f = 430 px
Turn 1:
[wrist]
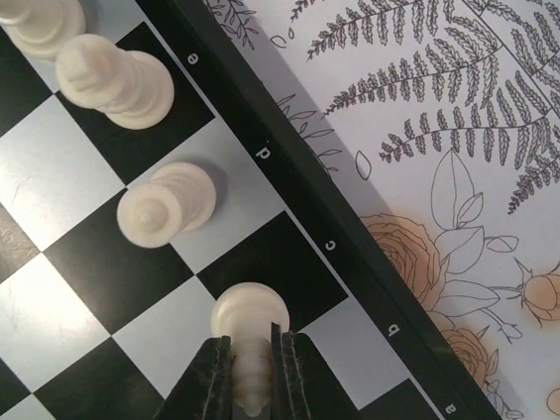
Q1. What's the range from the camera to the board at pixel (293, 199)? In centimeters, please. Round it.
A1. 12 cm

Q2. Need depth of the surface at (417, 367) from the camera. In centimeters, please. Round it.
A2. 13 cm

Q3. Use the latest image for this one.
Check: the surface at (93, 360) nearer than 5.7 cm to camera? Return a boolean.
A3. false

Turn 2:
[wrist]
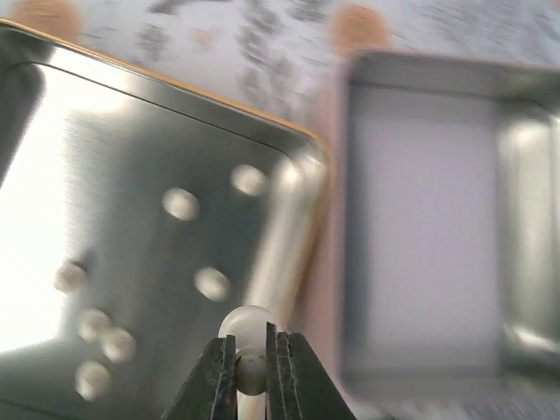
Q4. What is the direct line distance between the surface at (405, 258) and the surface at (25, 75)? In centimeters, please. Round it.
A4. 25 cm

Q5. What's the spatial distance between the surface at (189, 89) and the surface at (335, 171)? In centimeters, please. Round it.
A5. 8 cm

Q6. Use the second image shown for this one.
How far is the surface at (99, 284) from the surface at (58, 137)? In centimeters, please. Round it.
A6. 9 cm

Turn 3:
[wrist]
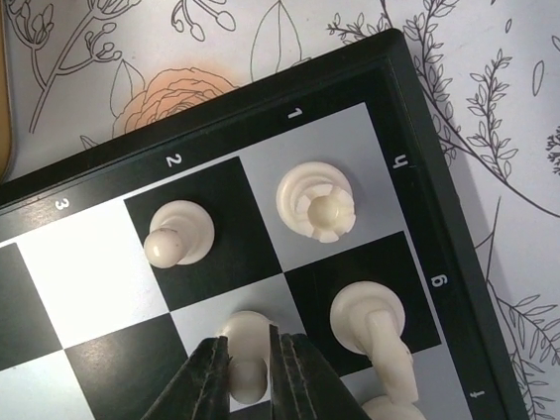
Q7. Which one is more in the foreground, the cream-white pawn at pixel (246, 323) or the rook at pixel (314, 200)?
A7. the rook

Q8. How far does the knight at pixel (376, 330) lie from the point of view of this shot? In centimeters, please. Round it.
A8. 9 cm

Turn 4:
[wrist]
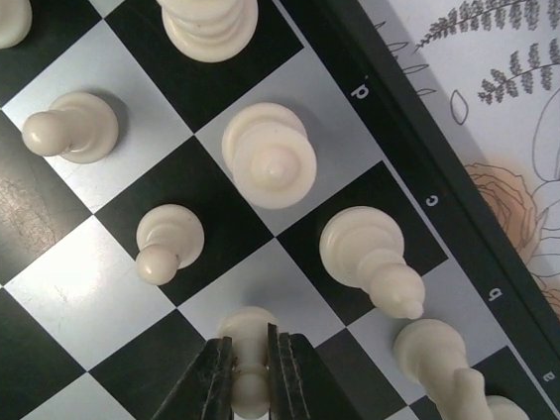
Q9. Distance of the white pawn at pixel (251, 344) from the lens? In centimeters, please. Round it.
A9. 10 cm

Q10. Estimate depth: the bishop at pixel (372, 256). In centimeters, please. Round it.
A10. 9 cm

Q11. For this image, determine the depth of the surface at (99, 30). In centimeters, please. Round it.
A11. 9 cm

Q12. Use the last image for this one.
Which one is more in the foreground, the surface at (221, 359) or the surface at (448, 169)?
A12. the surface at (221, 359)

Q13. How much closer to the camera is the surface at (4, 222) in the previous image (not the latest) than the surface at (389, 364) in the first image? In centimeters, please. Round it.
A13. 2 cm

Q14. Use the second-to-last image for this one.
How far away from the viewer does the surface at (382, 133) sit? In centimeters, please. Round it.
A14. 10 cm

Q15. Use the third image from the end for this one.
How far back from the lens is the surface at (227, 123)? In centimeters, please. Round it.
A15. 24 cm

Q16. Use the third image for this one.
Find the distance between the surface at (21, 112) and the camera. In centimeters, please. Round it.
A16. 12 cm

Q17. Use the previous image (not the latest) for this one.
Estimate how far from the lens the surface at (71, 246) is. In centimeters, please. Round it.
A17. 11 cm

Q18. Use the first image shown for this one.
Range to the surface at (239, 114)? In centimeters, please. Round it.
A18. 11 cm

